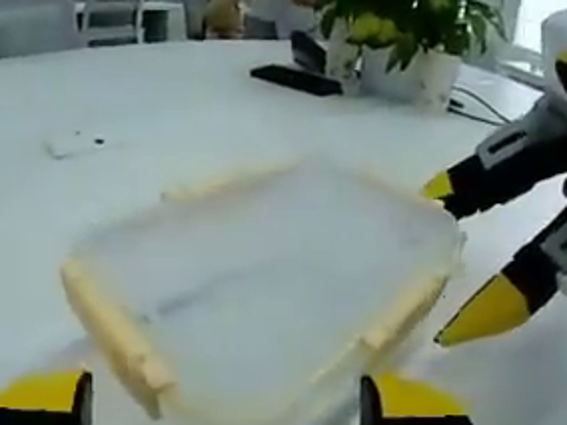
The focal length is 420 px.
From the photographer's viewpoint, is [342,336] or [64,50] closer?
[342,336]

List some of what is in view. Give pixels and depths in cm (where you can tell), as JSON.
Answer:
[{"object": "potted plant", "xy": [396, 2], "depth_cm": 65.2}, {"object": "clear plastic container", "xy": [266, 284]}]

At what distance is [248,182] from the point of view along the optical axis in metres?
0.216

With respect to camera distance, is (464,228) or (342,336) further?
(464,228)

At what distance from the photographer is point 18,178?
315 millimetres

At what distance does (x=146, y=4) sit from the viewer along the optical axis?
289.4 centimetres

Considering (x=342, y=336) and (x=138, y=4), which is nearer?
(x=342, y=336)

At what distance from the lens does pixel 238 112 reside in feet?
1.808

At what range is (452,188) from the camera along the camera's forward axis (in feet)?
0.771

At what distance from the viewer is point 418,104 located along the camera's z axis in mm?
746

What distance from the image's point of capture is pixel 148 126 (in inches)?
18.10

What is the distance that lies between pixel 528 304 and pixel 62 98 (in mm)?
581

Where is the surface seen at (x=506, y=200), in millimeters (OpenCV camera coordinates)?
(136, -5, 231)

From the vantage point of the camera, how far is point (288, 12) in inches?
56.42

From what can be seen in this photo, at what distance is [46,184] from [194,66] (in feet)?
1.793

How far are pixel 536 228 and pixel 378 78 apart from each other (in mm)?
468

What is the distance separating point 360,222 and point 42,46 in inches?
38.22

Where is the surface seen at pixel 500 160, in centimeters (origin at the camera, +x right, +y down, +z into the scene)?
(12.6, -2.8, 22.0)
